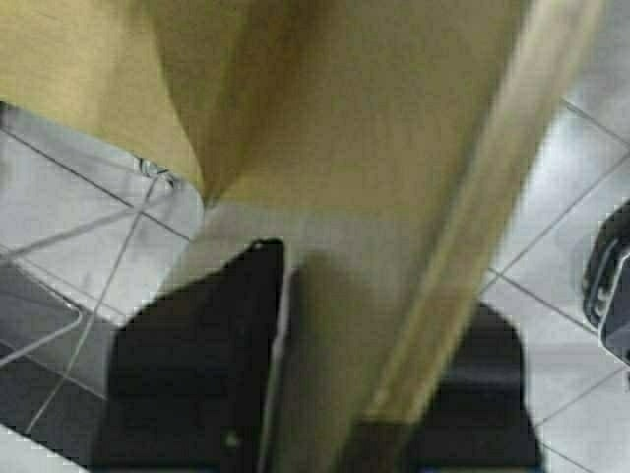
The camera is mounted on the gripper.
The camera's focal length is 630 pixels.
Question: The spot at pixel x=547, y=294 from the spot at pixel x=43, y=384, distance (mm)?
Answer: 1051 mm

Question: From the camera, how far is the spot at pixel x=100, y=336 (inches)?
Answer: 48.1 in

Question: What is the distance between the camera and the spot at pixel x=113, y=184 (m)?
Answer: 1.012 m

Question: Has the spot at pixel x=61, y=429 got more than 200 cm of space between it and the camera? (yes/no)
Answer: no

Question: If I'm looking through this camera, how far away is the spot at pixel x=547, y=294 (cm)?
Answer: 97.8 cm

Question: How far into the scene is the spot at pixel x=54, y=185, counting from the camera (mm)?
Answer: 1039 mm

